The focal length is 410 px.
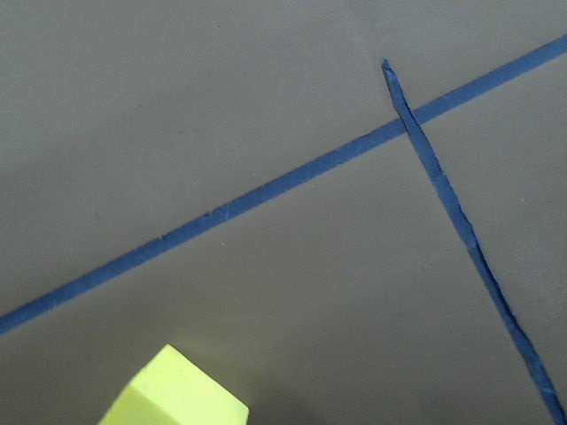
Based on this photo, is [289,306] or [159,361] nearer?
[159,361]

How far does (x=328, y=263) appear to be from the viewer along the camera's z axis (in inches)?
9.83

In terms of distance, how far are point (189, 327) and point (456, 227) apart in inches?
6.80

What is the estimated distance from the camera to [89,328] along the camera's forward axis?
0.816 feet

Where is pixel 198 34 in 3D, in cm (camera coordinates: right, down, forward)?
(-5.3, -11.1, 25.5)

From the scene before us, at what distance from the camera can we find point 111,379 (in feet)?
0.812

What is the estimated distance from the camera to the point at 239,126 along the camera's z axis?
0.829ft

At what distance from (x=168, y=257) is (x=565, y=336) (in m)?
0.244

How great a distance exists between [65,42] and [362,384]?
27.8 centimetres

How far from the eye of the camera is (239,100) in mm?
253

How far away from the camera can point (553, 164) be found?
0.822 feet

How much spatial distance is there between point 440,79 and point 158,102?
0.174 meters

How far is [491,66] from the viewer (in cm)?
25.3

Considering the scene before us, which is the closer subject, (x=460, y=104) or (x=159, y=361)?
(x=159, y=361)

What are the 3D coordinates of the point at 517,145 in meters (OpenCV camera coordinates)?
(0.143, -0.042, 0.251)

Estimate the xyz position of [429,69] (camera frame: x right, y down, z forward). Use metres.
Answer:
(0.089, -0.089, 0.253)

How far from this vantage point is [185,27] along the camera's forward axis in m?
0.255

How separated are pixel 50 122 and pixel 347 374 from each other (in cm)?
23.8

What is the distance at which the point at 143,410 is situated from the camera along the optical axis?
18.8 cm

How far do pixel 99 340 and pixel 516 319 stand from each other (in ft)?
0.826

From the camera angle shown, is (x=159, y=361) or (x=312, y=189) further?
(x=312, y=189)
